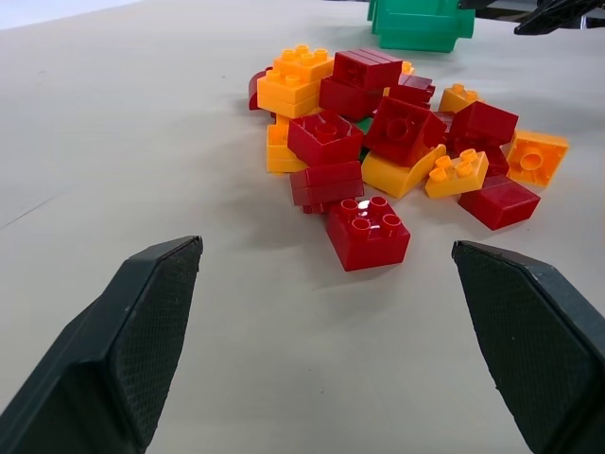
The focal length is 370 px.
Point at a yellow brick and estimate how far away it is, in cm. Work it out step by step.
Location: (452, 177)
Edge pixels: (429, 179), (487, 166)
Apparent size = sqrt((487 - 429)**2 + (179 - 166)**2) = 59 px
True size ~ 3.4 cm
Depth = focal length * true size / apparent size = 370 * 3.4 / 59 = 21.3 cm
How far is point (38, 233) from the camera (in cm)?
19.0
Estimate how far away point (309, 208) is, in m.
0.207
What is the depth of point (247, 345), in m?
0.144
